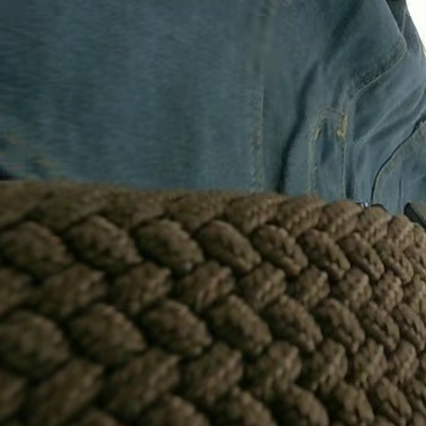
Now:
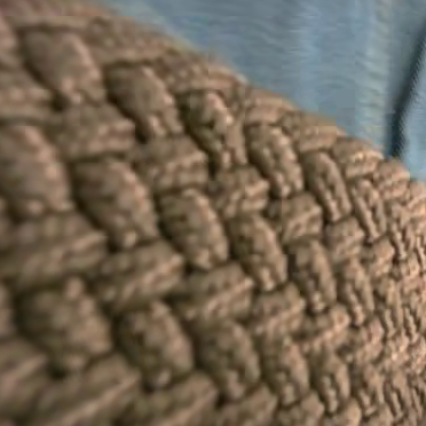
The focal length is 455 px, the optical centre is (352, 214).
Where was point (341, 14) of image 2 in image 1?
[227, 150]
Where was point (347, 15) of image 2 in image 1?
[231, 150]
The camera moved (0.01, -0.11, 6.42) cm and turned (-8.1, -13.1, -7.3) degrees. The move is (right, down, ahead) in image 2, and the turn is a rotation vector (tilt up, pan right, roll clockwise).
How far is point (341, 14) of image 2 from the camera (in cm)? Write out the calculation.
In image 1: (227, 150)
Lens distortion: small
Without the rotation = (227, 150) rotated by (8.1, 13.1, 7.3) degrees = (345, 77)
Parallax in y = 77 − 14 = 63 px
Pixels from centre = 77 − 214 = -137 px
Depth = (focal length × move down − pixels from centre × move ahead) / parallax = (455 × (-0.11) − (-137) × 6.42) / 63 = (-50.05 − (-879.54)) / 63 = 829.49 / 63 = 13.2 cm
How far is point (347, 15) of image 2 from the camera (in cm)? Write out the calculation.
In image 1: (231, 150)
Lens distortion: small
Without the rotation = (231, 150) rotated by (8.1, 13.1, 7.3) degrees = (349, 77)
Parallax in y = 77 − 15 = 62 px
Pixels from centre = 77 − 214 = -137 px
Depth = (focal length × move down − pixels from centre × move ahead) / parallax = (455 × (-0.11) − (-137) × 6.42) / 62 = (-50.05 − (-879.54)) / 62 = 829.49 / 62 = 13.4 cm
